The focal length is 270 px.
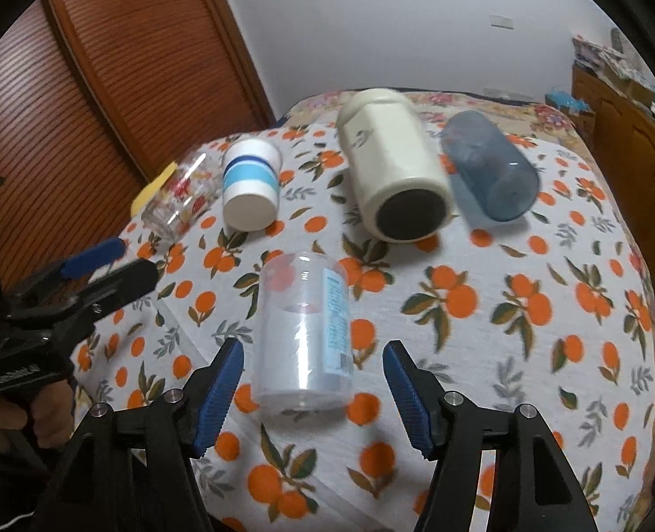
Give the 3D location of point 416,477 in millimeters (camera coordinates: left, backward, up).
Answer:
(-52, -112, -117)

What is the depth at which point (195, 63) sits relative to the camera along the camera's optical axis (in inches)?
30.24

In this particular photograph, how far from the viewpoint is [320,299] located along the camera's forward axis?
0.461 feet

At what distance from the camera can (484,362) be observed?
0.143 meters

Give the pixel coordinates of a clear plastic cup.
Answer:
(305,329)

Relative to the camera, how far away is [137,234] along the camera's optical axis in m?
0.331

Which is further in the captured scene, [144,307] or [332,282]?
[144,307]

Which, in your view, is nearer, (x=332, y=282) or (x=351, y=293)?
(x=332, y=282)

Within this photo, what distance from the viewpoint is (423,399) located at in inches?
2.96

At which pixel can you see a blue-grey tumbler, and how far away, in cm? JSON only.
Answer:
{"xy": [490, 170], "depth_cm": 17.6}

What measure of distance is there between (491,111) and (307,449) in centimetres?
128.8

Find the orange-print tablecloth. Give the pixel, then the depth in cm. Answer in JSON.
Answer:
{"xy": [519, 342], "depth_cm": 14.3}

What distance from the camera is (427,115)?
90.9 centimetres

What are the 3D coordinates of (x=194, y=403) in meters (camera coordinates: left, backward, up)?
(0.041, -0.069, -0.043)

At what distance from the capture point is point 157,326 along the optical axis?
0.216 meters

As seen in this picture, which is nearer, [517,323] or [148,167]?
[517,323]

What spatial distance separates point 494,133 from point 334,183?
174 mm

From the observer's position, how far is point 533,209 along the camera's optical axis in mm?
204

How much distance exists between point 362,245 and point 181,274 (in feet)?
0.601

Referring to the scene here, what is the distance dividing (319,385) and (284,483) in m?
0.080
